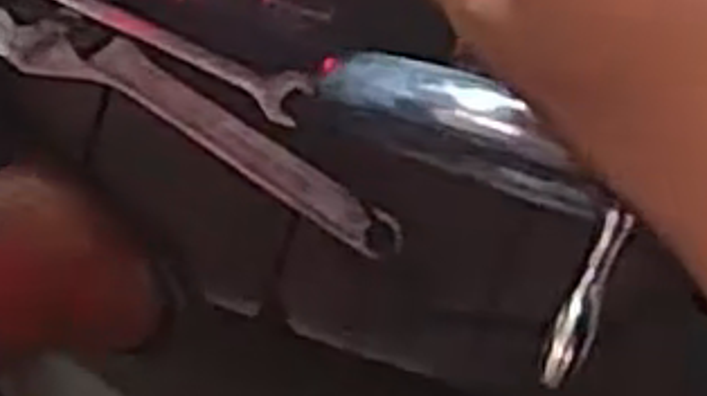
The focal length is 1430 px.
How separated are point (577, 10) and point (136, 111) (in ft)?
2.15

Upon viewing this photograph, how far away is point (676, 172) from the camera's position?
26.9 cm

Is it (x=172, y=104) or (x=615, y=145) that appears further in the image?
(x=172, y=104)

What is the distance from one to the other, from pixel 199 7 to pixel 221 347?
28.4 cm

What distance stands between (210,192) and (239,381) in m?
0.19

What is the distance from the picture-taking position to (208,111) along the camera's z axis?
893 millimetres

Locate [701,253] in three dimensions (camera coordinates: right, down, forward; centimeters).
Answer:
(6.4, 1.0, 27.2)

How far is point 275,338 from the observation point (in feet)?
3.42

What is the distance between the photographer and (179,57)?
882 mm

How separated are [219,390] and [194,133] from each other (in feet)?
0.77

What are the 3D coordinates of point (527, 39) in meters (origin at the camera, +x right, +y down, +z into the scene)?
(0.033, -0.030, 0.280)

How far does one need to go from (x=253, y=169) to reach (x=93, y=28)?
0.13m

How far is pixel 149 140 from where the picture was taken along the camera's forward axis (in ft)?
2.96

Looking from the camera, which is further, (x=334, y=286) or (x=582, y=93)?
(x=334, y=286)

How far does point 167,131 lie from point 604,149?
2.112 feet

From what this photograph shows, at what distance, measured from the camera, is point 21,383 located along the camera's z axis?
0.97m

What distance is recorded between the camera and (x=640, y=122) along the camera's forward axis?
269 millimetres

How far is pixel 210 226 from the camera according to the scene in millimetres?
916

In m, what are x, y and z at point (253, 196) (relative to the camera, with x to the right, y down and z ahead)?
(-0.064, -0.001, 0.910)

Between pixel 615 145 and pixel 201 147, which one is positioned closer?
pixel 615 145

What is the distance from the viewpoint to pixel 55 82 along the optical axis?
883mm
